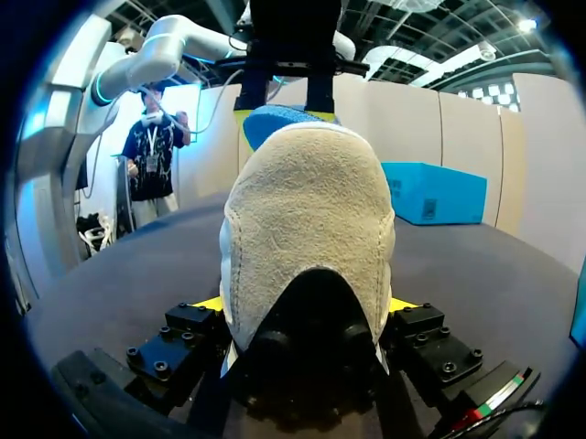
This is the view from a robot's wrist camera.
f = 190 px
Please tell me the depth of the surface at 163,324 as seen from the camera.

4.3 in

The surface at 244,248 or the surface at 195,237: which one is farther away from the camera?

The surface at 195,237

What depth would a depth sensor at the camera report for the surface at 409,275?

7.7 in

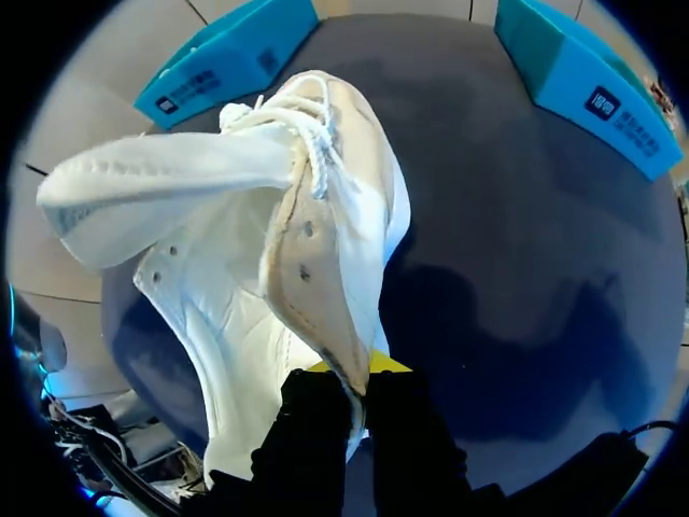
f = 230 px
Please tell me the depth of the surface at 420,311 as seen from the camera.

7.3 in

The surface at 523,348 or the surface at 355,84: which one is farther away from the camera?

The surface at 355,84

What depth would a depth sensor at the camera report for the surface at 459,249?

7.3 in

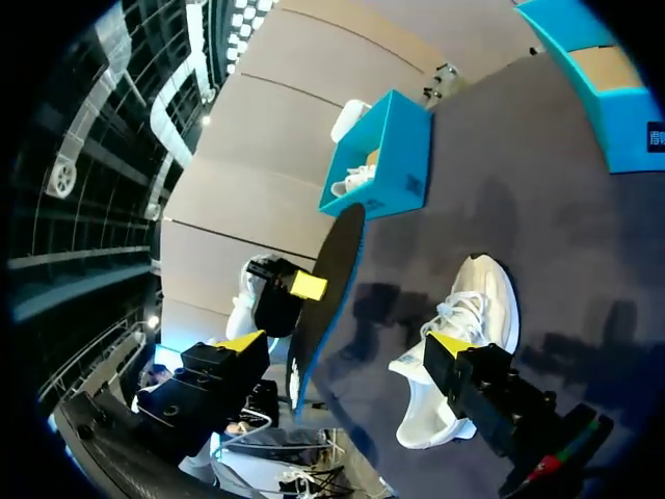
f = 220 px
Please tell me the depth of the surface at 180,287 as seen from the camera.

58.4 in

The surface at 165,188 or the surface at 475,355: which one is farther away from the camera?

The surface at 165,188

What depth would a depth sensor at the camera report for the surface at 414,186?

18.0 in

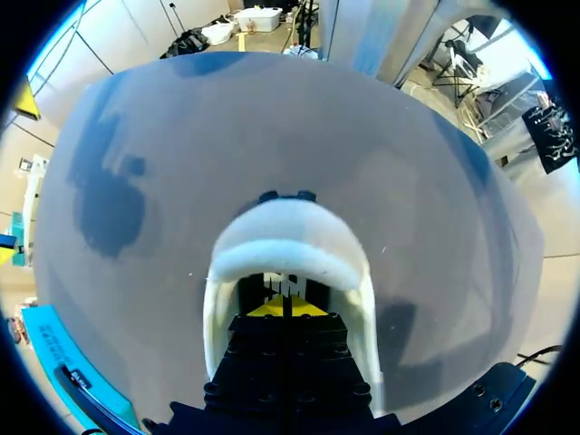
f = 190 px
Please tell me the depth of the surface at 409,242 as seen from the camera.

6.5 in

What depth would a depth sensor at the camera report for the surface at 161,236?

6.6 in

